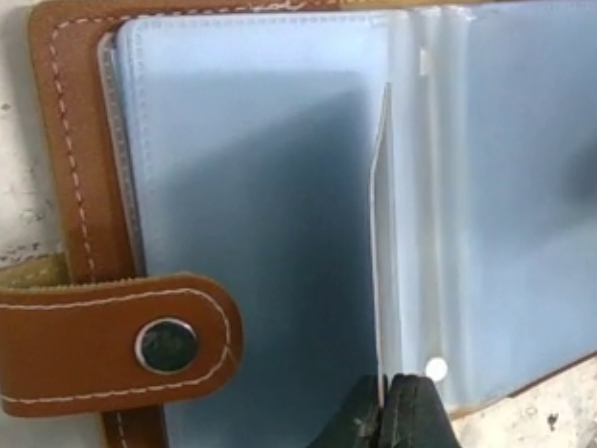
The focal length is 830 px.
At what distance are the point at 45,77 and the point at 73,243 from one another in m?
0.027

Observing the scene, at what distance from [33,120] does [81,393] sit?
0.148ft

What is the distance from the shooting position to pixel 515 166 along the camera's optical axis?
0.637 ft

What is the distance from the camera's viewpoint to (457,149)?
0.186 m

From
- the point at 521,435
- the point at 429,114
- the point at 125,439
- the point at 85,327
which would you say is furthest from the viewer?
the point at 521,435

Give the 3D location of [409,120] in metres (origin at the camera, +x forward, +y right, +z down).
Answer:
(0.177, 0.024, -0.022)

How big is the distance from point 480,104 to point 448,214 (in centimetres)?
2.6

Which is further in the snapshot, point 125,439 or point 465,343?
point 465,343

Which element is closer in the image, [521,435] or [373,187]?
[373,187]

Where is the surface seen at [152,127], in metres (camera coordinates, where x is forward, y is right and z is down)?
(0.148, -0.024, -0.016)

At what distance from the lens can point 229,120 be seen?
0.153 metres

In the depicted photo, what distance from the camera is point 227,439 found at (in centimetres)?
16.3

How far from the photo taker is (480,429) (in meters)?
0.214

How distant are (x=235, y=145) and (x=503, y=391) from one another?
0.100 m

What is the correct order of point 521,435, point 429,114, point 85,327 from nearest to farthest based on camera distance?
point 85,327 < point 429,114 < point 521,435

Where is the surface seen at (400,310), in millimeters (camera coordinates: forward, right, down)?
(184, 23, 19)

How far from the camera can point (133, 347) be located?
13.5 cm

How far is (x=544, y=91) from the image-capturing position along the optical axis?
0.194 meters

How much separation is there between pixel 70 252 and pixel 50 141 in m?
0.018

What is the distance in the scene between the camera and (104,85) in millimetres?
143

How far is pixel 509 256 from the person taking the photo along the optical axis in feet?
0.652

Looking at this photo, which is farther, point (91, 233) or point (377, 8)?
point (377, 8)

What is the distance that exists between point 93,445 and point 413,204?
0.081 meters
